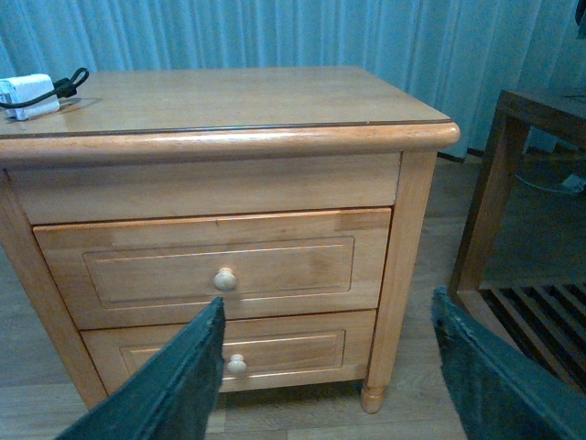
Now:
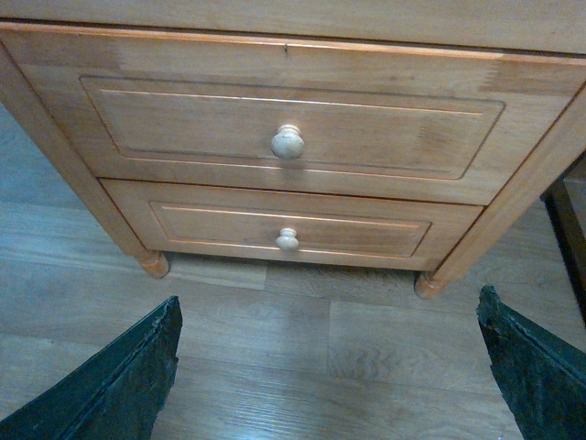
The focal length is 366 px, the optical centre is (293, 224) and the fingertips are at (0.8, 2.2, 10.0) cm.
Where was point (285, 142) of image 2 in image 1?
[222, 278]
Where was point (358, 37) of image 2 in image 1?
[257, 211]
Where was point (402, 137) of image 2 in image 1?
[300, 266]
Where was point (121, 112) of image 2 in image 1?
[108, 274]
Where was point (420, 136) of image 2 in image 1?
[311, 263]
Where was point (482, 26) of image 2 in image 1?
[321, 198]
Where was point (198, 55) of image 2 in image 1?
[163, 231]
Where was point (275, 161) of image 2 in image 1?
[218, 296]
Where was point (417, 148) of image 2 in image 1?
[312, 272]
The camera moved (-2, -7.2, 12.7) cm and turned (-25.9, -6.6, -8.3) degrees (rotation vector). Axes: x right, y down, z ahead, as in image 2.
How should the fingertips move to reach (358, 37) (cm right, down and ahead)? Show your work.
Same point in image 1: (257, 211)
Lens distortion: small
With the camera's turn undone = (257, 211) rotated by (25.9, 6.6, 8.3) degrees = (314, 28)
Shift in x = 314 - 358 = -44 px
Pixels from centre = 314 - 293 = 21 px
Depth = (focal length * move right - pixels from centre * move ahead) / shift = (366 * (-2) - 21 * 12.7) / (-44) = (-732 - 266.7) / (-44) = -998.7 / (-44) = 22.7 cm
Right of the camera = (x - centre x) * depth / focal length = (358 - 293) * 22.7 / 366 = 4.0 cm
Down from the camera = (y - centre y) * depth / focal length = (37 - 224) * 22.7 / 366 = -11.6 cm
Offset = (right, down, depth) - fingertips = (4.0, -11.6, 22.7) - (0.8, 2.2, 10.0) = (3.2, -13.8, 12.7) cm
Would closing now pinch that exact spot? no
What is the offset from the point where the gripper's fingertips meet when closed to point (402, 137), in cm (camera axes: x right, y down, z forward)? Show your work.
Same point in image 1: (300, 266)
Lens distortion: small
With the camera's turn undone = (300, 266) rotated by (25.9, 6.6, 8.3) degrees = (351, 99)
Shift in x = 351 - 402 = -51 px
Pixels from centre = 351 - 293 = 58 px
Depth = (focal length * move right - pixels from centre * move ahead) / shift = (366 * (-2) - 58 * 12.7) / (-51) = (-732 - 736.6) / (-51) = -1468.6 / (-51) = 28.8 cm
Right of the camera = (x - centre x) * depth / focal length = (402 - 293) * 28.8 / 366 = 8.6 cm
Down from the camera = (y - centre y) * depth / focal length = (137 - 224) * 28.8 / 366 = -6.8 cm
Offset = (right, down, depth) - fingertips = (8.6, -6.8, 28.8) - (0.8, 2.2, 10.0) = (7.8, -9.0, 18.8) cm
Would closing now pinch that exact spot? no
